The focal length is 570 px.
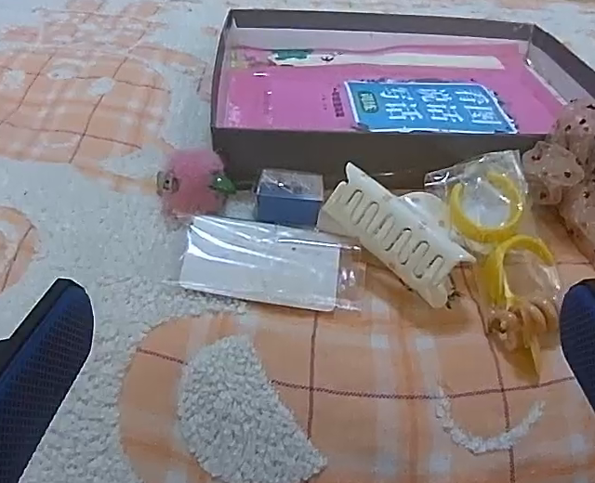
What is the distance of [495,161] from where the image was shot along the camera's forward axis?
271 mm

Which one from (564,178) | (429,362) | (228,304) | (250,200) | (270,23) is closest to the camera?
(429,362)

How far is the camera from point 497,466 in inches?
7.67

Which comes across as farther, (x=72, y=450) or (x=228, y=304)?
(x=228, y=304)

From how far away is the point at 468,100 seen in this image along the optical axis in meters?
0.429

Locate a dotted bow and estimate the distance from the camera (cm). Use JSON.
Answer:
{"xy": [579, 163], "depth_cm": 30.1}

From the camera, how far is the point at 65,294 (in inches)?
4.05

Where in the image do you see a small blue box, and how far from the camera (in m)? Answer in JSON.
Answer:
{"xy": [288, 197], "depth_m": 0.267}

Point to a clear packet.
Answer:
(263, 265)

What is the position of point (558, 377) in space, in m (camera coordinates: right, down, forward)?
(0.107, 0.061, 0.220)

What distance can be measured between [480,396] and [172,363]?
0.122m

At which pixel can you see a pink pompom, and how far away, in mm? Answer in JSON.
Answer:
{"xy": [193, 183], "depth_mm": 280}

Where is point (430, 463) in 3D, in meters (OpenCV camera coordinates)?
(0.047, 0.084, 0.198)

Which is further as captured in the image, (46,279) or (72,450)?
(46,279)

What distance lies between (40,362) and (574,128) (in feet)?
1.008

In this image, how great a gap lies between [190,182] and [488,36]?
363 millimetres

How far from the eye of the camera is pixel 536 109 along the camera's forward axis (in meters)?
0.431

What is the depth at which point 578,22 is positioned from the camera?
651mm

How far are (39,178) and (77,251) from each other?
7.6 centimetres

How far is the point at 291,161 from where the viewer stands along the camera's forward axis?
1.051 feet

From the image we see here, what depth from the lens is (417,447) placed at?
0.662 ft
